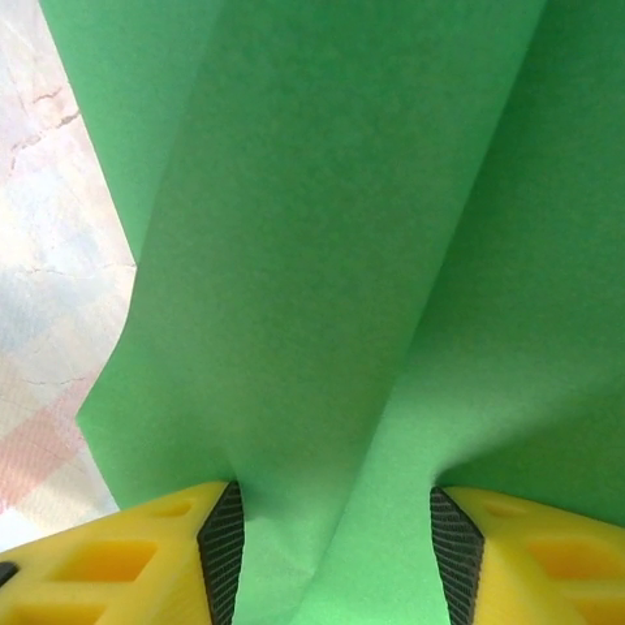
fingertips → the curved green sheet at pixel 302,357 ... 3 centimeters.
